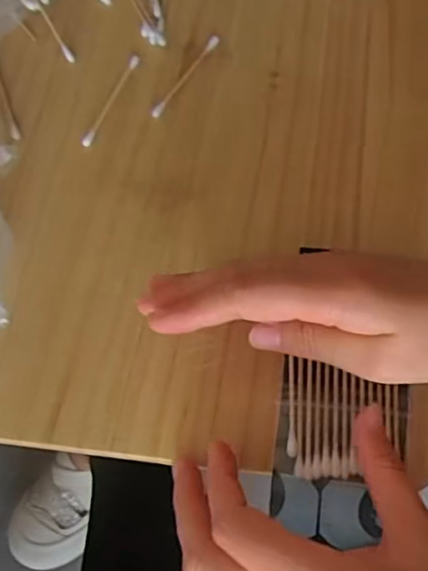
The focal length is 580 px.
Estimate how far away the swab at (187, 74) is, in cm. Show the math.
Opposite edges: (218, 36), (153, 117)
Actual span ≈ 6.5 cm
Apparent span = √((218 - 153)² + (117 - 36)²) = 104 px
Depth = focal length · actual span / apparent span = 580 · 6.5 / 104 = 36.2 cm
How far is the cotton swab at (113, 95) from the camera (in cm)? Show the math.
Opposite edges: (138, 56), (84, 146)
Actual span ≈ 6.5 cm
Apparent span = √((138 - 84)² + (146 - 56)²) = 105 px
Depth = focal length · actual span / apparent span = 580 · 6.5 / 105 = 35.9 cm
